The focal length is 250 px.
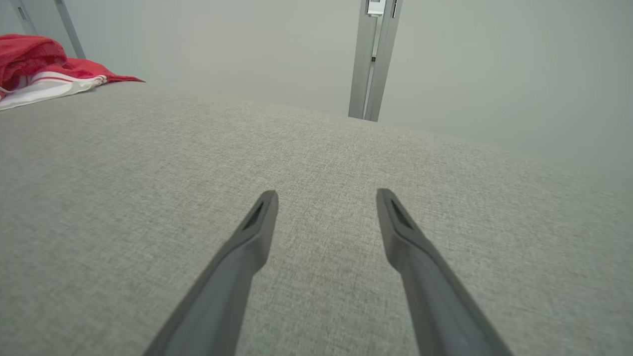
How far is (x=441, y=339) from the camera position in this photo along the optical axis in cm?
5.4

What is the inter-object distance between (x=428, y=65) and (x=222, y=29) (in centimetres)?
50.0

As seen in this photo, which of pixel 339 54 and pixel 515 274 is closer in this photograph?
pixel 515 274

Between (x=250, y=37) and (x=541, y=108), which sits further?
(x=250, y=37)

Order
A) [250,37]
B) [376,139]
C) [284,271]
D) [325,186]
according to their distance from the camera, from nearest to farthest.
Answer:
[284,271] < [325,186] < [376,139] < [250,37]

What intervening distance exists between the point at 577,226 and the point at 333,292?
0.174 metres

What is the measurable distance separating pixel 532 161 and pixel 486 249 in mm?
160

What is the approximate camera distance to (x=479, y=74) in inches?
18.73

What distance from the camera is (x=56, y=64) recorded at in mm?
361

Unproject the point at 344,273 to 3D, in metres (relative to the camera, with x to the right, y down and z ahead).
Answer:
(0.014, 0.047, 0.121)

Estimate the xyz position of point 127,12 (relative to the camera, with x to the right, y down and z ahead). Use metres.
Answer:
(-0.542, -0.477, 0.681)

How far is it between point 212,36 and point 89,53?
0.556m

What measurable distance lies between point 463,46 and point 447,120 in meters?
0.147

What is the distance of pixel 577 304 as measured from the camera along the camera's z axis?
0.113m

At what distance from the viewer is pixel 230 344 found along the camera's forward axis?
0.064 m

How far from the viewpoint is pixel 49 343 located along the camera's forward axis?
92 mm

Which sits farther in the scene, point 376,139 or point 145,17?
point 145,17

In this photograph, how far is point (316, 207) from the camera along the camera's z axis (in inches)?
6.18

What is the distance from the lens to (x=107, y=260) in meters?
0.121

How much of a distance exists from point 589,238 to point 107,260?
28.1 cm

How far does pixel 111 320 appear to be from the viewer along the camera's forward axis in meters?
0.100

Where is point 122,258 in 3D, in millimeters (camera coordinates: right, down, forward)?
(-98, 41, 123)

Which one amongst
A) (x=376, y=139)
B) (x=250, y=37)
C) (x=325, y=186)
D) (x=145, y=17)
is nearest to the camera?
(x=325, y=186)
